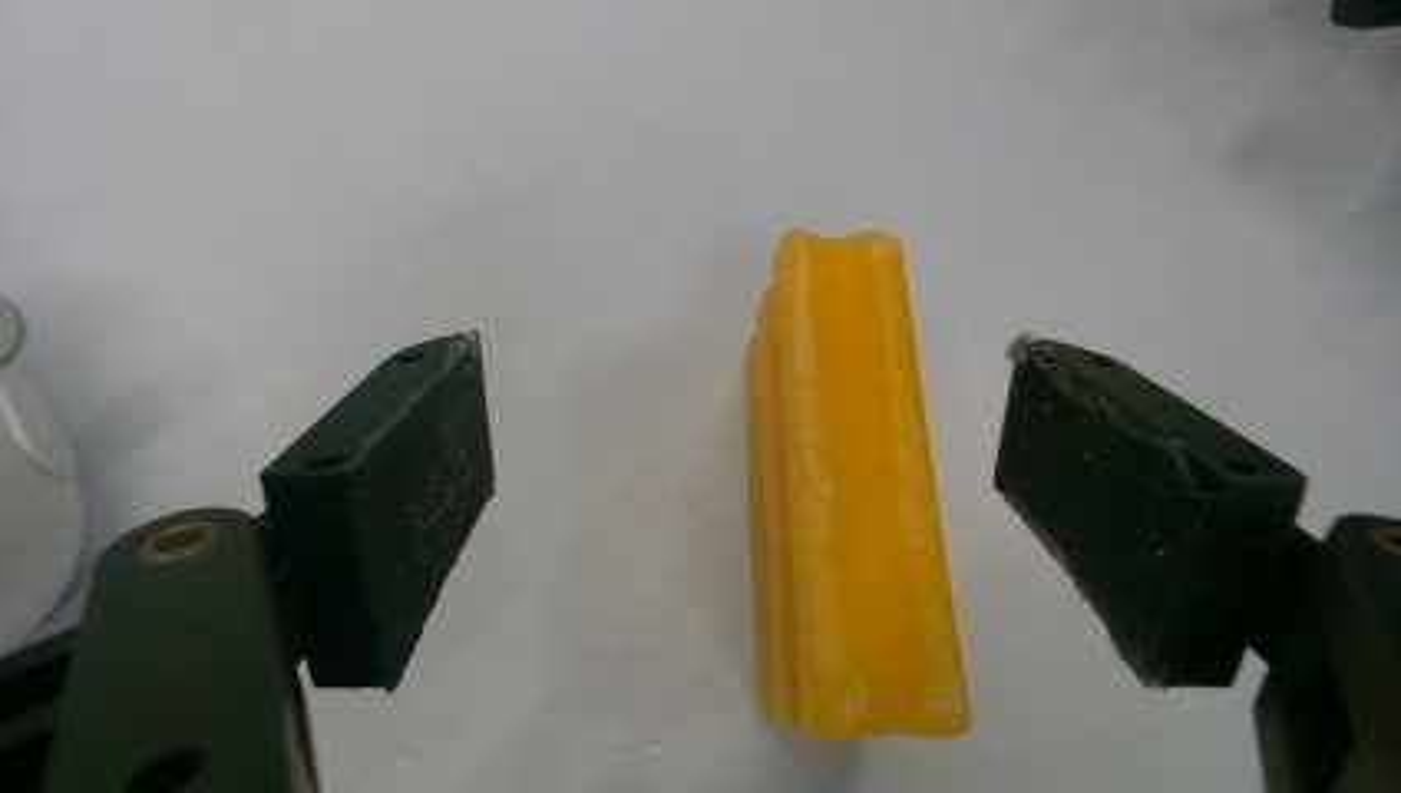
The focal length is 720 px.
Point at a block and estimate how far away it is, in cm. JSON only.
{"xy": [850, 497], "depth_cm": 14.4}
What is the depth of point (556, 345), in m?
0.226
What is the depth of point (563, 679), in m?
0.190
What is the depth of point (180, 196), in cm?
23.9
